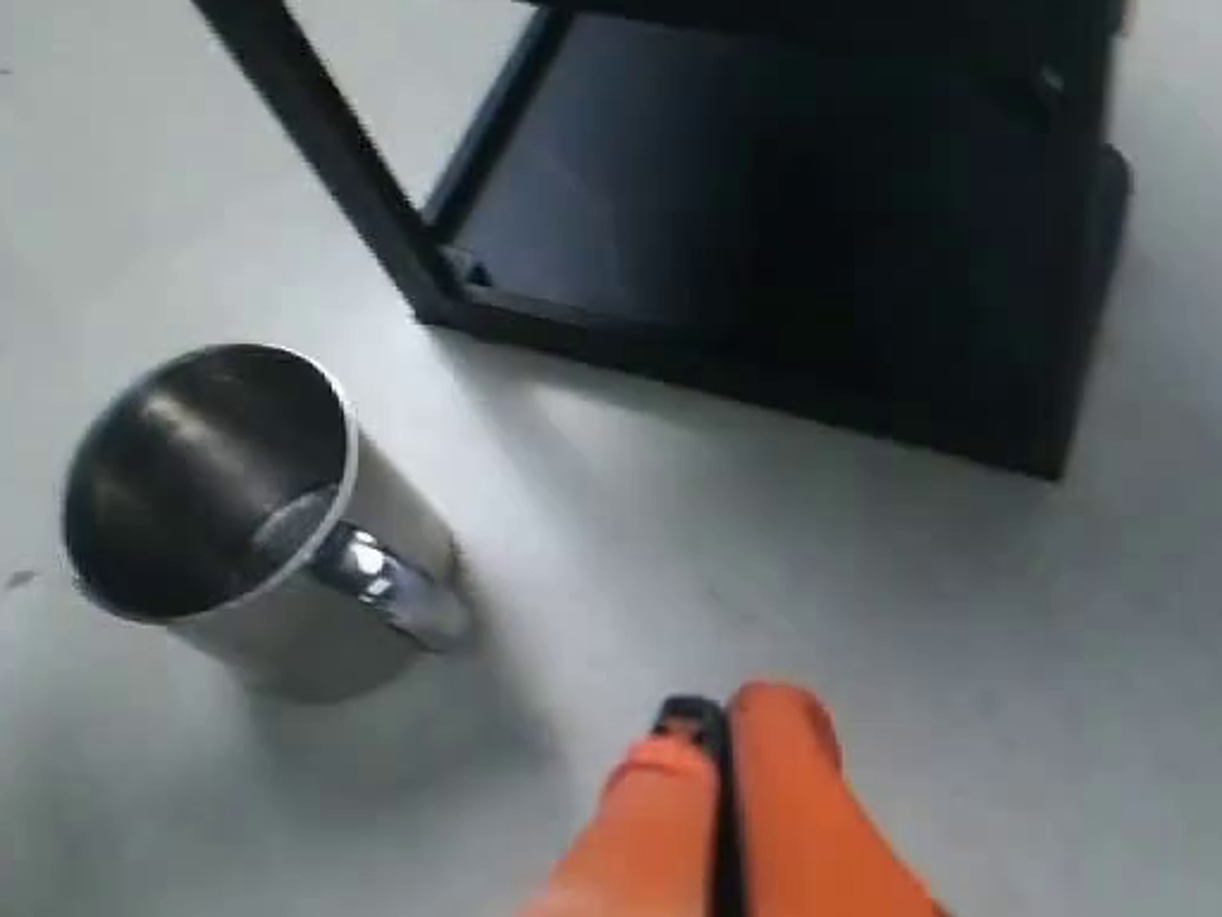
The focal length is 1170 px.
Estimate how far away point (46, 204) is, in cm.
49.4
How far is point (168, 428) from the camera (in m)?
0.342
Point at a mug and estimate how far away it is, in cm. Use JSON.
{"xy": [227, 519], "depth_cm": 37.9}
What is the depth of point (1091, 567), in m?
0.340
